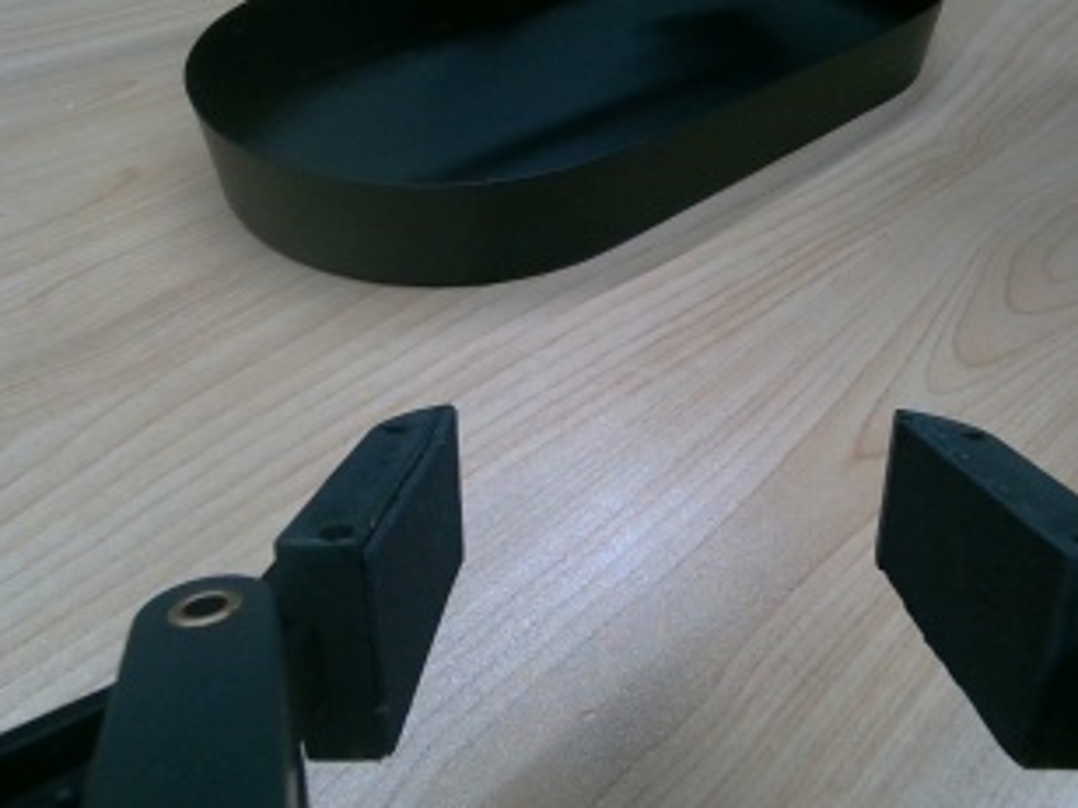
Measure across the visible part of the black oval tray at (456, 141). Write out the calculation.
True span ~ 18.3 cm
Edge pixels: (208, 143), (806, 143)
Span in the image = 806 - 208 = 598 px
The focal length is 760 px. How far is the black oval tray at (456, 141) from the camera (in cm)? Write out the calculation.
Depth = focal length * true span / span in the image = 760 * 18.3 / 598 = 23.3 cm
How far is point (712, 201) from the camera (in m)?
0.23
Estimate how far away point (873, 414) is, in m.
0.18
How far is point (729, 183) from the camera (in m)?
0.24
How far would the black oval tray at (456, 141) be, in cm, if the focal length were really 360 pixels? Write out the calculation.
Depth = focal length * true span / span in the image = 360 * 18.3 / 598 = 11.0 cm
